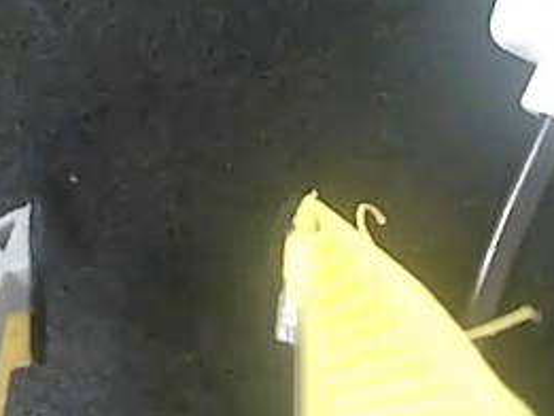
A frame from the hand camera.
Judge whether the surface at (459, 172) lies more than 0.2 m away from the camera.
No.

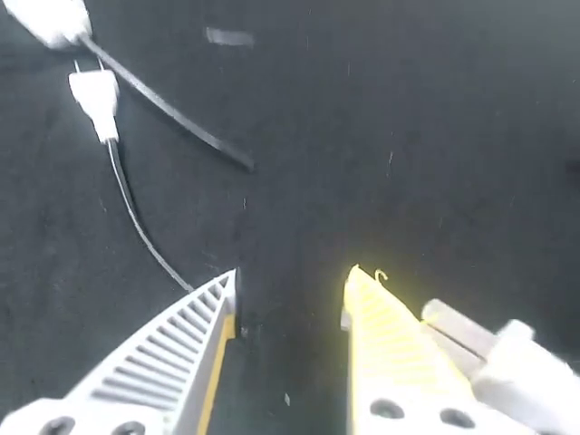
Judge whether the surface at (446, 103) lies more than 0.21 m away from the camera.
Yes.

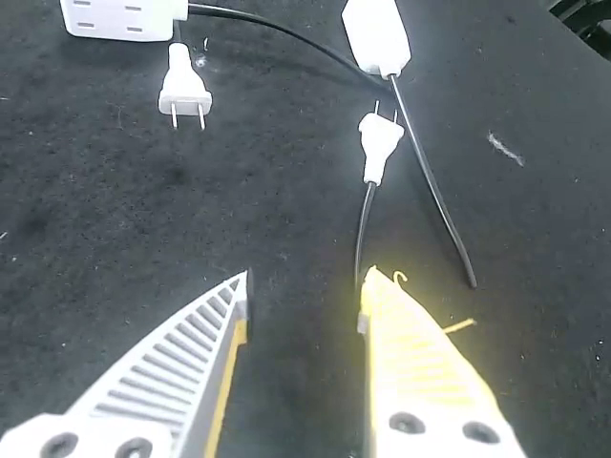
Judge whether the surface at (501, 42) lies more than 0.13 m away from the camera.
Yes.

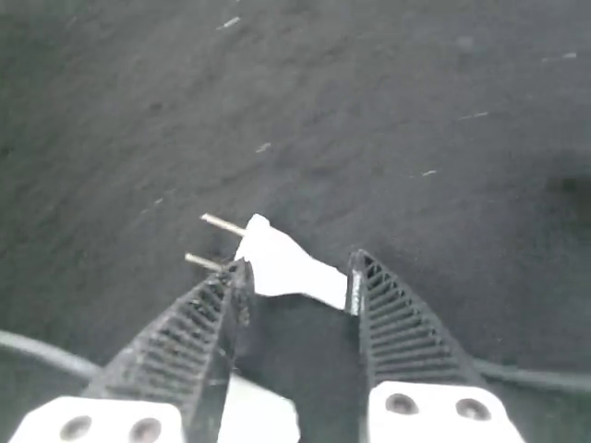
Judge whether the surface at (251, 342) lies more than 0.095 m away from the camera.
Yes.

